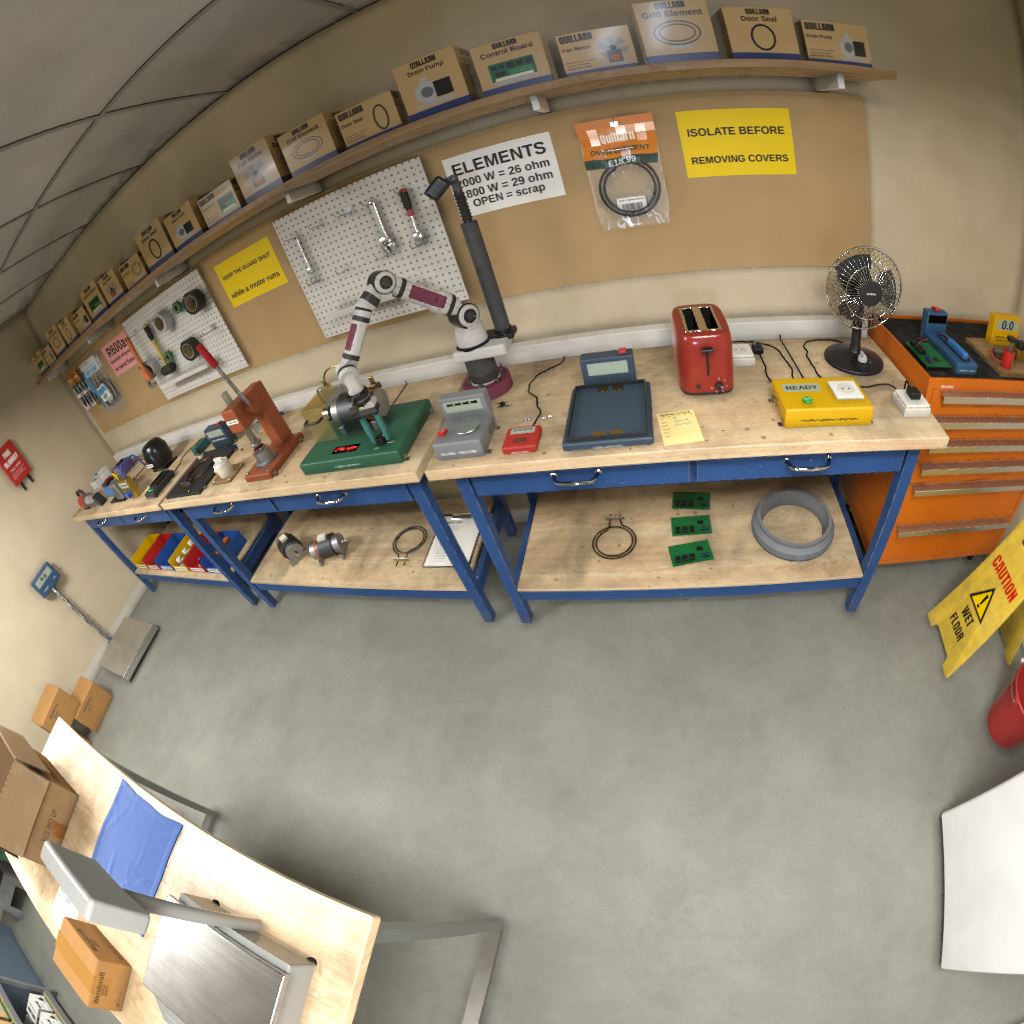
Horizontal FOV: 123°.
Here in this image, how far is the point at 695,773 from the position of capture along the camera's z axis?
1.33m

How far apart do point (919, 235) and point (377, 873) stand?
2.93 meters

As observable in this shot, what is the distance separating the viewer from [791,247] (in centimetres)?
119.8

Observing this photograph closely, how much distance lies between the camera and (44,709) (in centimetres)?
176.3

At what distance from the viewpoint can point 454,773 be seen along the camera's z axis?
1559 millimetres

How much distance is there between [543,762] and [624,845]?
1.376 feet

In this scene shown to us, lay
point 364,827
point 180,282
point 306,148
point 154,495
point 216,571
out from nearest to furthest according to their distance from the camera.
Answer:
point 306,148 → point 364,827 → point 180,282 → point 154,495 → point 216,571

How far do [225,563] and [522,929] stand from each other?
2.38 m

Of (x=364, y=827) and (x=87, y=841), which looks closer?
(x=87, y=841)

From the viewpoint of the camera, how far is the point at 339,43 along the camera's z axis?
0.94 m

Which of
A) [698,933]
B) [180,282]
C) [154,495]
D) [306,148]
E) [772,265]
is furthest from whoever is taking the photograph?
[154,495]

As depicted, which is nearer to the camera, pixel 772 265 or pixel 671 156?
pixel 671 156

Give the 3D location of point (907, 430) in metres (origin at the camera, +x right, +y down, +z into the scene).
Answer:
(1.043, -0.215, 0.938)

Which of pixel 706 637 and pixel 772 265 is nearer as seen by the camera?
pixel 772 265

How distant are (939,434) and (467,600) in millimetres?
1935

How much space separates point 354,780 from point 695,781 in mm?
1279

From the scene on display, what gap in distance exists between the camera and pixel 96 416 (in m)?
2.51

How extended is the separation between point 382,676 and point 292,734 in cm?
52.2

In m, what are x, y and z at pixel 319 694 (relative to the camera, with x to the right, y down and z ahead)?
(-0.887, 0.841, 1.961)

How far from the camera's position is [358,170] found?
129.3 centimetres

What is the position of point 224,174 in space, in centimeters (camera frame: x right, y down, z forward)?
(-114.0, -133.8, 130.5)

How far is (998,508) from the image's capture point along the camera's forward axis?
1.14 meters

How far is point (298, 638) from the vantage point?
7.369ft
